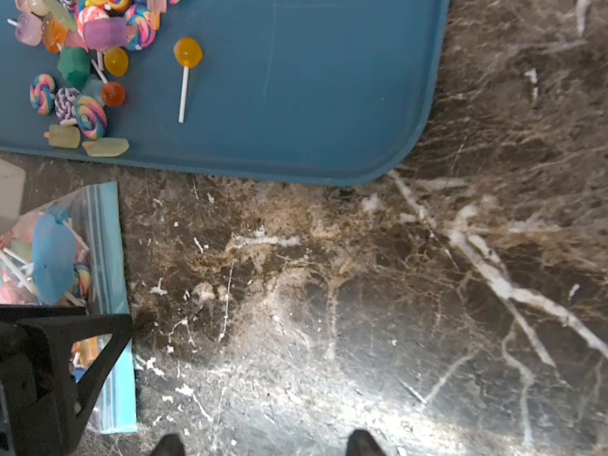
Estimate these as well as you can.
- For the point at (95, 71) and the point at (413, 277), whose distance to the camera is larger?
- the point at (95, 71)
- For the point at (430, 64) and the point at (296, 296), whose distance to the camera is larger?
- the point at (296, 296)
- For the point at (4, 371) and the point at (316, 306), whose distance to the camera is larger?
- the point at (316, 306)
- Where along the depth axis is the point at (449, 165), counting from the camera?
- 17.3 centimetres
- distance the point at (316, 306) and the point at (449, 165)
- 8.8 centimetres
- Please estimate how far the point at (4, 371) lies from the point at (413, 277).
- 17.7 centimetres
